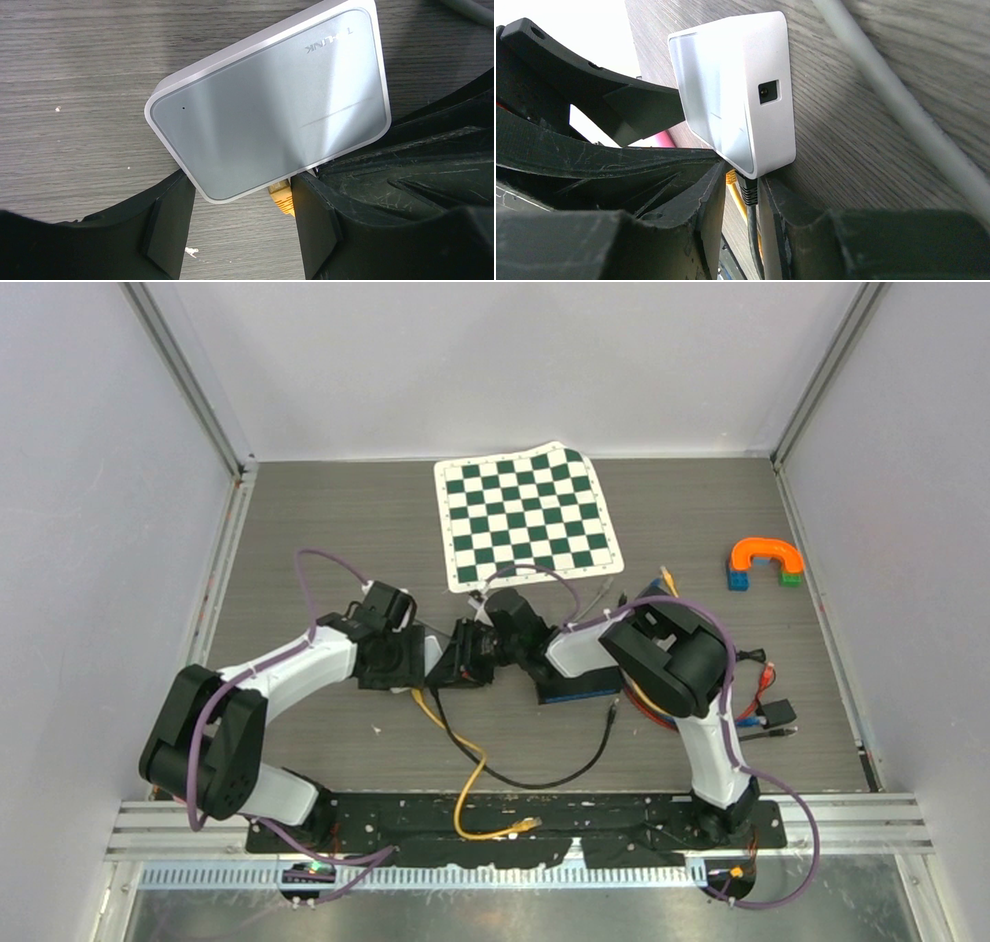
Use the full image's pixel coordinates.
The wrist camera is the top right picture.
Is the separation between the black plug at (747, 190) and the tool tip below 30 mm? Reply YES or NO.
YES.

